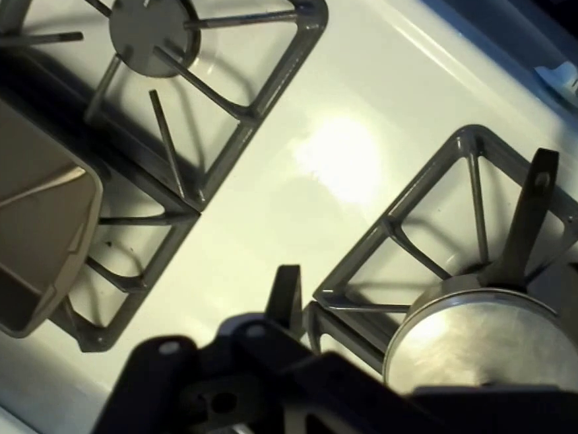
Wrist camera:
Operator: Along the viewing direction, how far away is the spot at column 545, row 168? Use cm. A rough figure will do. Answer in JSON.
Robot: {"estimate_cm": 32}
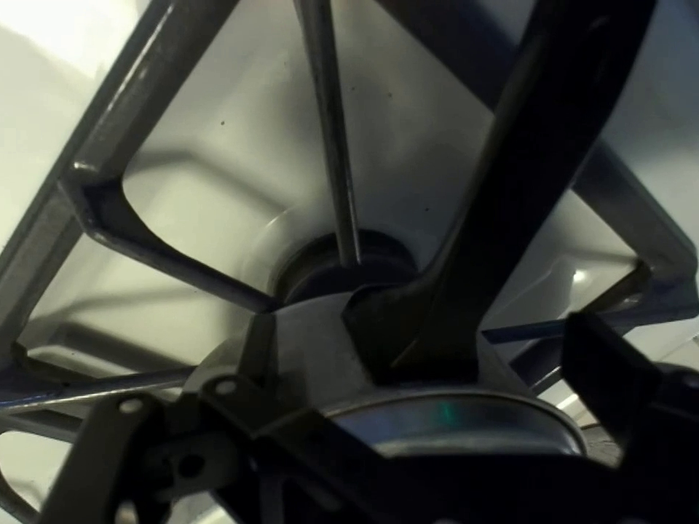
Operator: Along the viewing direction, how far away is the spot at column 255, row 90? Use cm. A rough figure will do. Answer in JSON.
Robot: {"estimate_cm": 19}
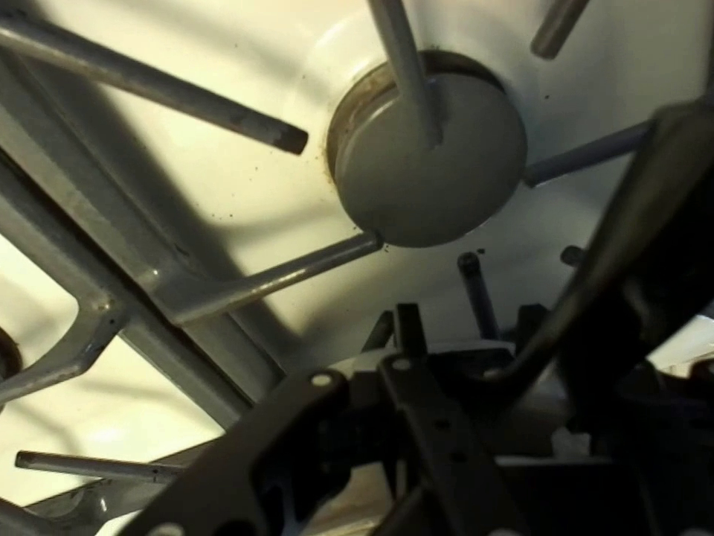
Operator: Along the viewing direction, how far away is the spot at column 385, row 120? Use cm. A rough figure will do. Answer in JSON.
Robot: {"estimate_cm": 17}
